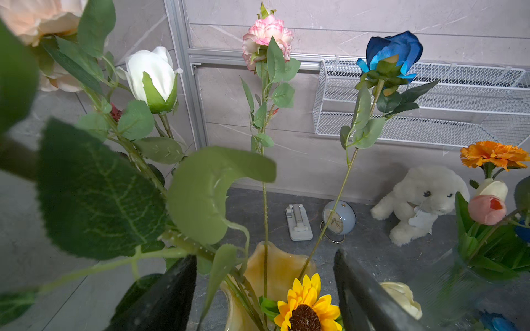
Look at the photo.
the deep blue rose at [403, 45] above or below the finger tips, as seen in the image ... above
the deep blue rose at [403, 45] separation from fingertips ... 26.2 cm
